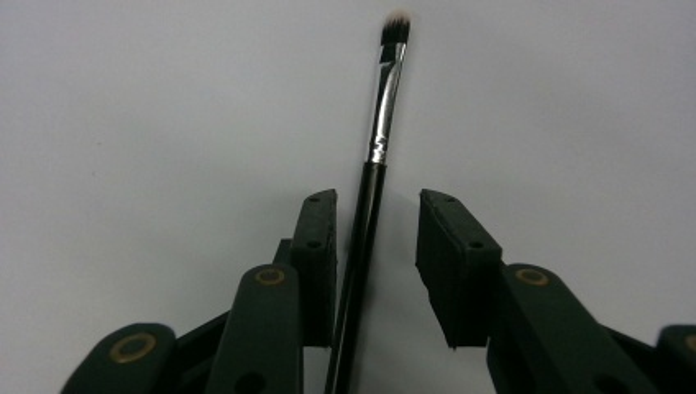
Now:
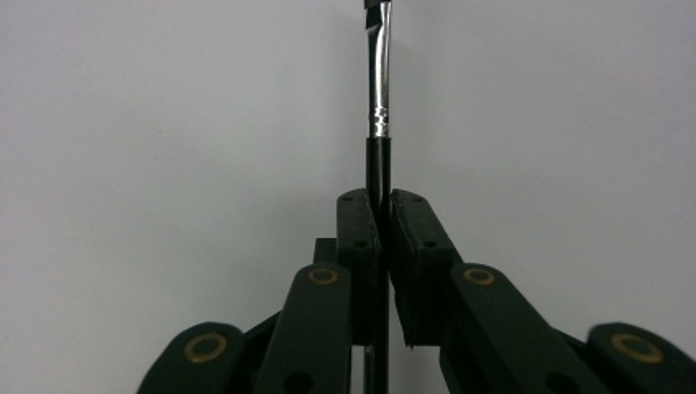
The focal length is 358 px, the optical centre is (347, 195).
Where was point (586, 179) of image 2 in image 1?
[571, 208]
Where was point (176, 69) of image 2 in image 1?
[119, 73]
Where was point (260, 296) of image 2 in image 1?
hidden
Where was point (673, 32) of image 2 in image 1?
[660, 55]
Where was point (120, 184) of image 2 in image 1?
[48, 204]
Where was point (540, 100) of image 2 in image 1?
[525, 122]
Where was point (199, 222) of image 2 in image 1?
[142, 250]
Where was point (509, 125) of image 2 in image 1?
[492, 148]
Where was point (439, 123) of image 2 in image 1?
[416, 144]
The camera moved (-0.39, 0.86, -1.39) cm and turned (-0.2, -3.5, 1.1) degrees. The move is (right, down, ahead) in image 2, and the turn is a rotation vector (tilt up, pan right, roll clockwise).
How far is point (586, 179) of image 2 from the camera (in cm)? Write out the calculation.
In image 1: (571, 208)
Lens distortion: small
Corrected for the turn = (571, 208) rotated by (0.2, 3.5, -1.1) degrees = (603, 203)
Disparity in y = 203 − 179 = 24 px
Pixels from centre = 203 − 195 = 8 px
Depth = (focal length × move down − pixels from centre × move ahead) / disparity = (358 × 0.86 − 8 × (-1.39)) / 24 = (307.88 − (-11.12)) / 24 = 319 / 24 = 13.3 cm
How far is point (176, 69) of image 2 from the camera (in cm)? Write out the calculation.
In image 1: (119, 73)
Lens distortion: small
Corrected for the turn = (119, 73) rotated by (0.2, 3.5, -1.1) degrees = (146, 80)
Disparity in x = 146 − 176 = -30 px
Pixels from centre = 146 − 347 = -201 px
Depth = (focal length × move right − pixels from centre × move ahead) / disparity = (358 × (-0.39) − (-201) × (-1.39)) / (-30) = (-139.62 − 279.39) / (-30) = -419.01 / (-30) = 14.0 cm
